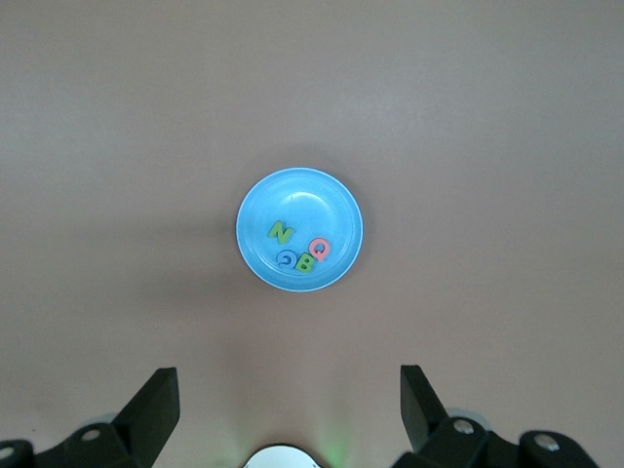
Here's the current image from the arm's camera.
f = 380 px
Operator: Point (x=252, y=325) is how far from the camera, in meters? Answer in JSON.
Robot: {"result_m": 0.651}
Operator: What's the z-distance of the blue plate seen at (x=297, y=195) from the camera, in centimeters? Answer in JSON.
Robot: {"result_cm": 60.1}
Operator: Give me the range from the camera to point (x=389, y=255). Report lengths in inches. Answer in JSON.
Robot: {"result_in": 24.5}
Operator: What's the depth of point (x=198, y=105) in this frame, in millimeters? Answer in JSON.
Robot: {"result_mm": 578}
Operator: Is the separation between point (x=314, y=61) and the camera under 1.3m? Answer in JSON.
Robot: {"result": true}
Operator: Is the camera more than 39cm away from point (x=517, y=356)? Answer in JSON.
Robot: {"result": true}
